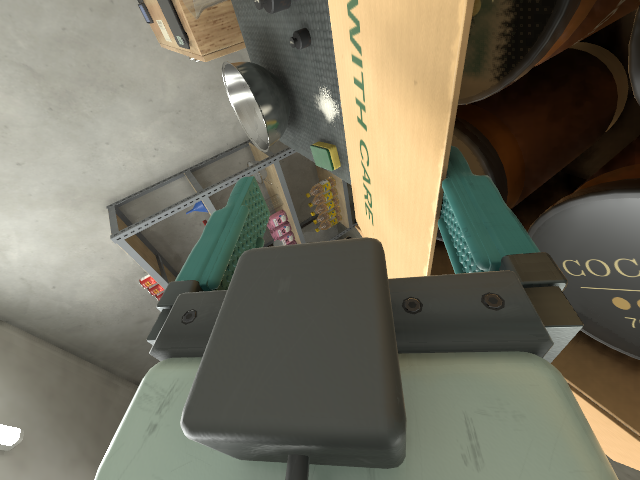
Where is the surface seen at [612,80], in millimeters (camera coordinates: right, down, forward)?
(257, -140, 243)

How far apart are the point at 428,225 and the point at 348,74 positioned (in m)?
0.128

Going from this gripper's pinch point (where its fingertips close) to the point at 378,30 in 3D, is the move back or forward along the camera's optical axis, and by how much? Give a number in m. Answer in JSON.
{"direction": "back", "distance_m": 0.022}

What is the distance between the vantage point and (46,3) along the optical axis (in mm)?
1207

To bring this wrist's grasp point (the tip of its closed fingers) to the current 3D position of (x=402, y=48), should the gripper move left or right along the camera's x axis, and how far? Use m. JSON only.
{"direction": "right", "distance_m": 0.022}

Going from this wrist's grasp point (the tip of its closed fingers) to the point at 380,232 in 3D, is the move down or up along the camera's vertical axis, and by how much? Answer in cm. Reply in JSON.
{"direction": "down", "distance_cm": 2.4}

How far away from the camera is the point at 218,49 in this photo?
93.7cm

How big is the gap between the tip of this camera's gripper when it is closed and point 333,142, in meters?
0.641

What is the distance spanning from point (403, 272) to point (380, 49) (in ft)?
0.475

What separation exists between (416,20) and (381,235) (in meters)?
0.162

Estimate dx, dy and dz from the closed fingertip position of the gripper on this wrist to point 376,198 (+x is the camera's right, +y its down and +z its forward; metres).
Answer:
(0.033, -0.002, 0.068)

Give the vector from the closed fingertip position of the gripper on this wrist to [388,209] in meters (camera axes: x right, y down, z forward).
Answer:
(0.037, 0.009, 0.046)

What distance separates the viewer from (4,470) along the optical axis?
129.5 cm

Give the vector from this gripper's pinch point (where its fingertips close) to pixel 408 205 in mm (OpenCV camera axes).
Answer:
(39, 11, 7)

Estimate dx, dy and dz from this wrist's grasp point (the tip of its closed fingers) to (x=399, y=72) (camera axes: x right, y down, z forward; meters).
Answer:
(0.023, -0.045, -0.030)

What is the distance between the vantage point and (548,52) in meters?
0.156

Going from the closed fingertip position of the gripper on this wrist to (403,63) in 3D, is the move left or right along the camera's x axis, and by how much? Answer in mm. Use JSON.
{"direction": "right", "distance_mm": 23}

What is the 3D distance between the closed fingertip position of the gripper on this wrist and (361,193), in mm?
118

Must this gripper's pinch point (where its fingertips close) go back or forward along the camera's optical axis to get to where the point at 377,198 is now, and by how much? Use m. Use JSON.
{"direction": "forward", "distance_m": 0.065}

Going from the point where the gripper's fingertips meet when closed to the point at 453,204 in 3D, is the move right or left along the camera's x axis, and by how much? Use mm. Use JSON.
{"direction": "right", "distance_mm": 39}
